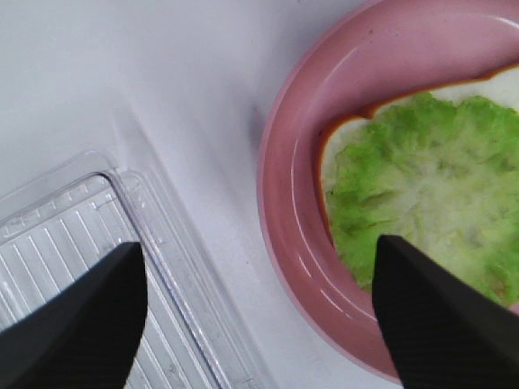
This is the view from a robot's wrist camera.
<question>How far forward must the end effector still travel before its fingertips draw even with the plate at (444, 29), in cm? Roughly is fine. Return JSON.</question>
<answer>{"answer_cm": 14}</answer>
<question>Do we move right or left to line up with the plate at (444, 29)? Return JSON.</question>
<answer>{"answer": "right"}</answer>
